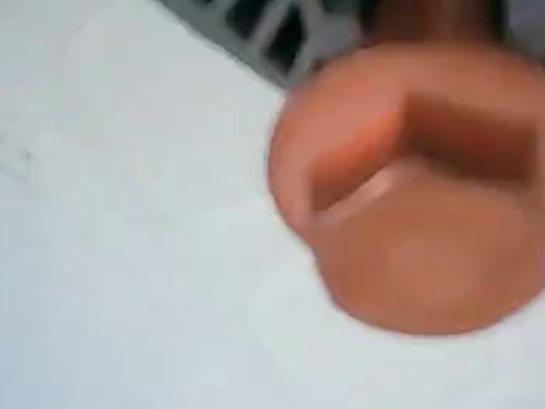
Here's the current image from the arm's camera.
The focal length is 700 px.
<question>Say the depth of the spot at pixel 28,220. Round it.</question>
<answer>The spot at pixel 28,220 sits about 0.23 metres away.</answer>
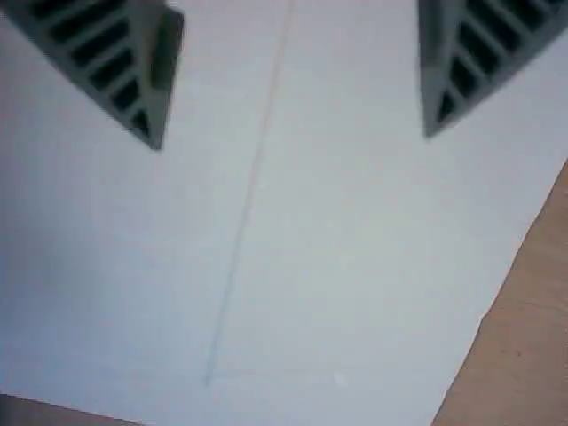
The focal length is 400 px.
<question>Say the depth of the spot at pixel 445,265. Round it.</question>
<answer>The spot at pixel 445,265 sits about 0.33 metres away.</answer>
